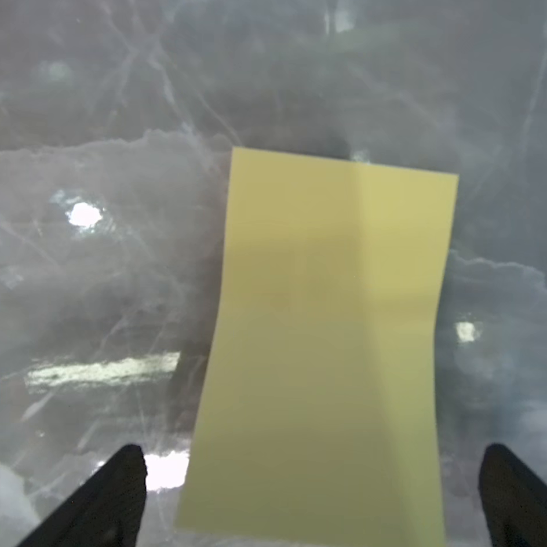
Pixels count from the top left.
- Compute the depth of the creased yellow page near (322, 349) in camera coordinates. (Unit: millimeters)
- About 91 mm.
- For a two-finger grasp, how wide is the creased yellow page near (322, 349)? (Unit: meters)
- I'd say 0.053 m.
